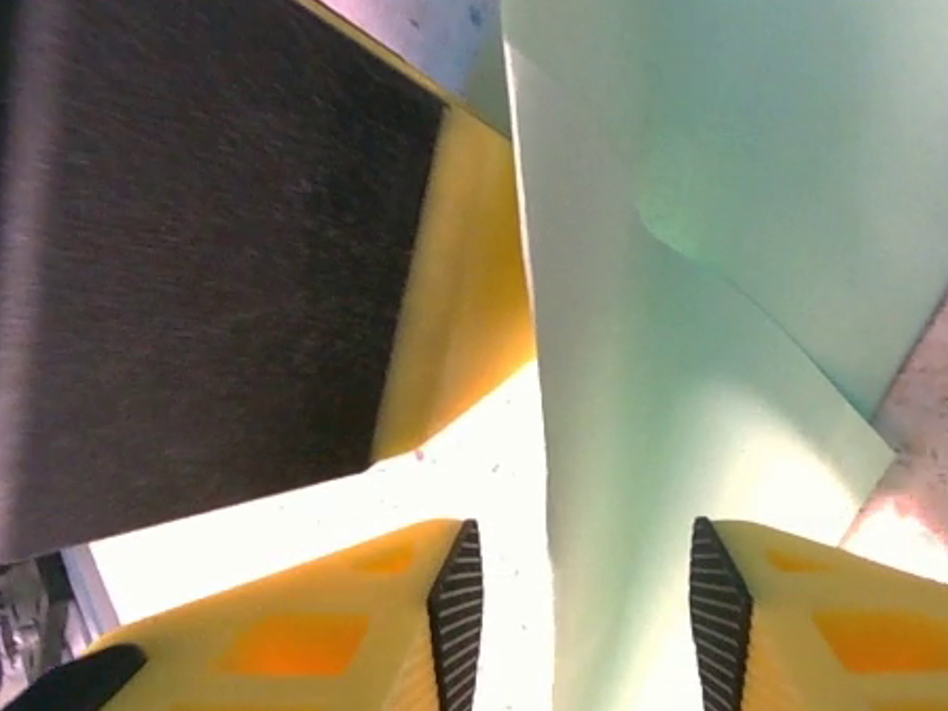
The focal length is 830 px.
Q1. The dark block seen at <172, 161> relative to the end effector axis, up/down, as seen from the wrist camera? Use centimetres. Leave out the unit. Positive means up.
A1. 4.9

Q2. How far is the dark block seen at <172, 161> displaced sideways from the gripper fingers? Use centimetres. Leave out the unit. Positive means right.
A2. -3.4

